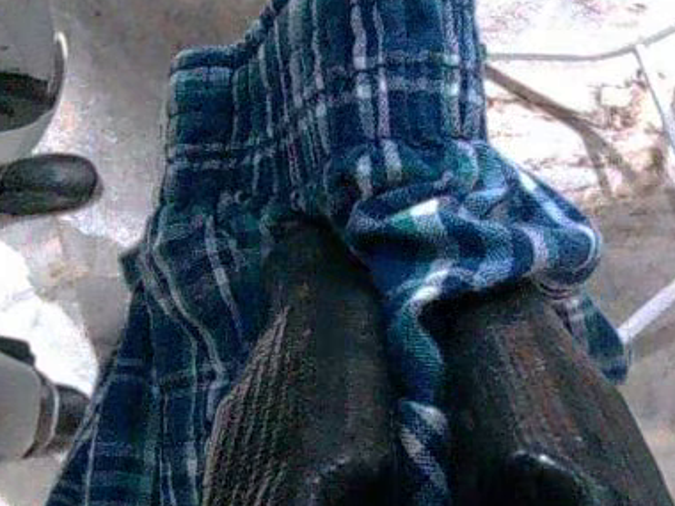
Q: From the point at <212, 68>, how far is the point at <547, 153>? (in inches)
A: roughly 38.5 inches
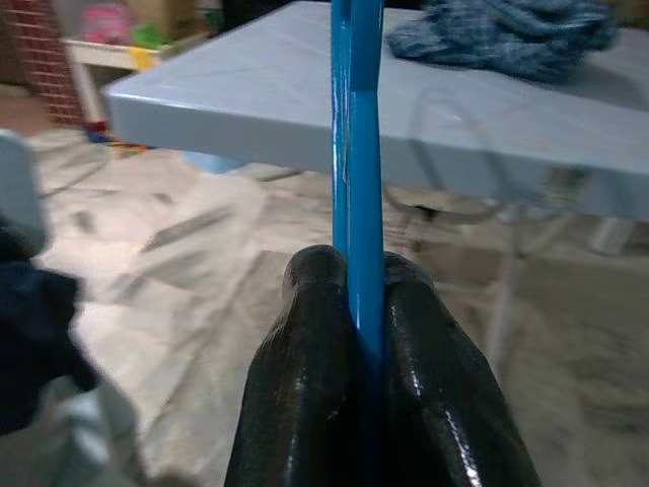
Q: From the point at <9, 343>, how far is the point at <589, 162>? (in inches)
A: roughly 18.3 inches
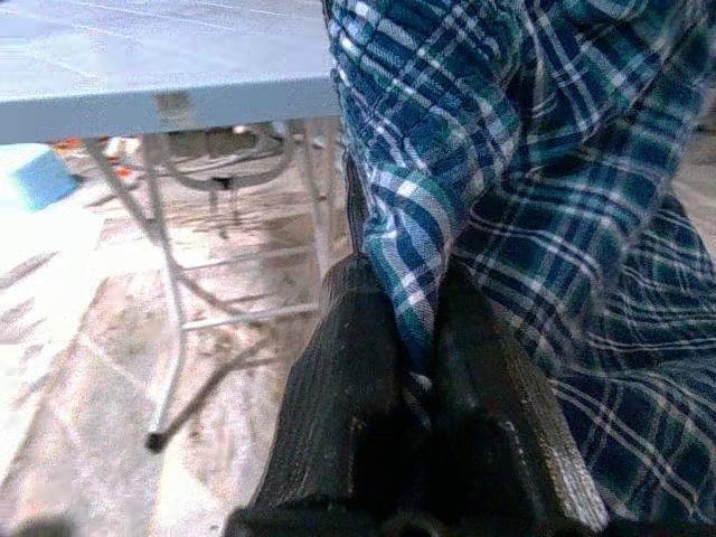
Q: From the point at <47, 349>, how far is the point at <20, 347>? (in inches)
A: roughly 2.7 inches
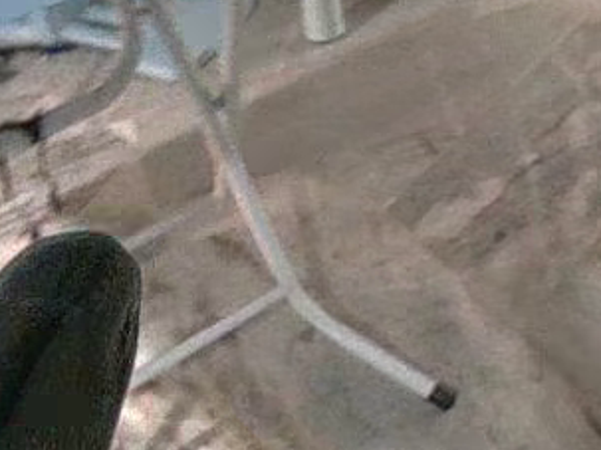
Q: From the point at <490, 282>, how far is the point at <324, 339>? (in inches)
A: roughly 9.4 inches
